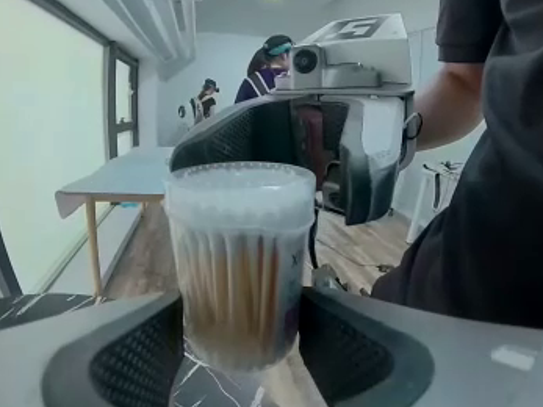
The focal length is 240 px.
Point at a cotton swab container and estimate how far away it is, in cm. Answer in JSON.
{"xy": [238, 219], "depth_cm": 8.0}
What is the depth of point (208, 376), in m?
0.31
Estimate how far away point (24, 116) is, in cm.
97.9
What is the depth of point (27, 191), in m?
1.03
